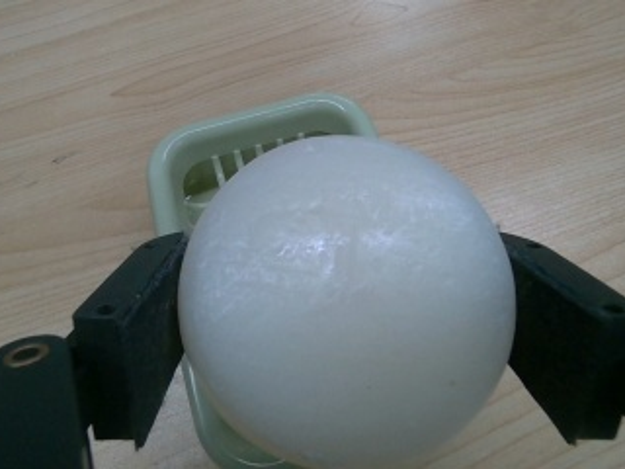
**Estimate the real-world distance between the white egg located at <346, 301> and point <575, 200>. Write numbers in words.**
sixteen centimetres

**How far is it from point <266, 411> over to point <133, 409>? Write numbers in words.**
two centimetres

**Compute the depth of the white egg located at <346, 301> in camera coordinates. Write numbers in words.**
seven centimetres

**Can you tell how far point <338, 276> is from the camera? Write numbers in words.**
seven centimetres

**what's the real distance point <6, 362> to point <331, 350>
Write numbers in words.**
five centimetres

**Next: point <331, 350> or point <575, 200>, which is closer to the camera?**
point <331, 350>

